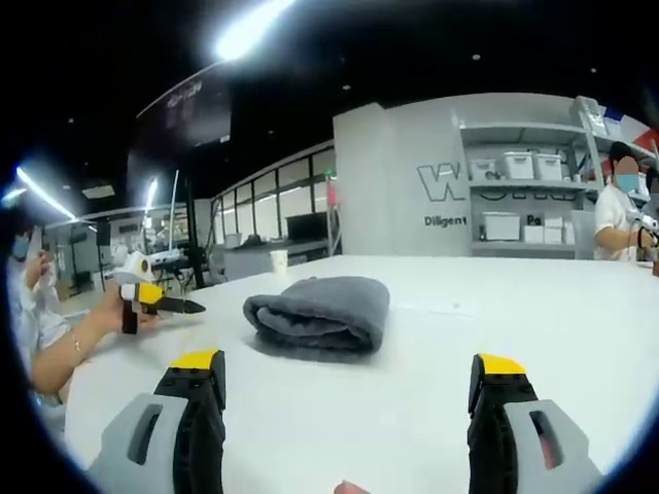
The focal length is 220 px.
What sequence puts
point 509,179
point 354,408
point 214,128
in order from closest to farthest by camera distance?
point 354,408
point 214,128
point 509,179

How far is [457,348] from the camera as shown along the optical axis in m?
0.233

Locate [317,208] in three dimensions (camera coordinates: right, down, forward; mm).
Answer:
(-455, -916, 4013)

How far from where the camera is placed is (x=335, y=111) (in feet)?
9.075

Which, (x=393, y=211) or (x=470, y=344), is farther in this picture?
(x=393, y=211)

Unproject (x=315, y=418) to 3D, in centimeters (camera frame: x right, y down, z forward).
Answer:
(-2.3, 14.1, 15.2)

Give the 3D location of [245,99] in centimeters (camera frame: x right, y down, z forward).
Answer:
(-126.9, -208.2, 210.4)

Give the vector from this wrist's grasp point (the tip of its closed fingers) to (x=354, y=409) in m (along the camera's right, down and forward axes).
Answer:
(0.000, 0.081, 0.034)

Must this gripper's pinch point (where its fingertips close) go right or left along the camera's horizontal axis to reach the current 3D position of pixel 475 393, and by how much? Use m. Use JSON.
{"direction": "right", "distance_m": 0.050}

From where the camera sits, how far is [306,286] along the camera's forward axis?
0.372 m

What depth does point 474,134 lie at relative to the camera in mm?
1624

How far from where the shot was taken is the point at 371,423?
0.141 meters

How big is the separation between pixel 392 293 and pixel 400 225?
2324 millimetres

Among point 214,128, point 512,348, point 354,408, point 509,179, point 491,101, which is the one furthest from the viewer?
point 491,101

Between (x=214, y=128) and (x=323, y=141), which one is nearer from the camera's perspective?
(x=214, y=128)

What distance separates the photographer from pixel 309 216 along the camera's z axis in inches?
152.56

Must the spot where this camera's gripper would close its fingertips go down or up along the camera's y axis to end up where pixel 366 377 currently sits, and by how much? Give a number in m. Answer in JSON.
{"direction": "down", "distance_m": 0.073}

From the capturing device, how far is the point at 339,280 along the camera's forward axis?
0.366 m

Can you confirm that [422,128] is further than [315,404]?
Yes

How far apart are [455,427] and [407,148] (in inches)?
113.55

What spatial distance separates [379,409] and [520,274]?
0.606 meters

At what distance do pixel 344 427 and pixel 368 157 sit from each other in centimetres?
292.6

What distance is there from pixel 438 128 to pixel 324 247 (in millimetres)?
2232

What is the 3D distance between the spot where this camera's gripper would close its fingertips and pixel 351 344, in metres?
0.120

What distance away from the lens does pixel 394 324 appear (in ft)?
1.087

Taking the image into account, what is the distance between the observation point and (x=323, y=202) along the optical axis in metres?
3.916

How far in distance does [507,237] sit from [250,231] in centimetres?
530.9
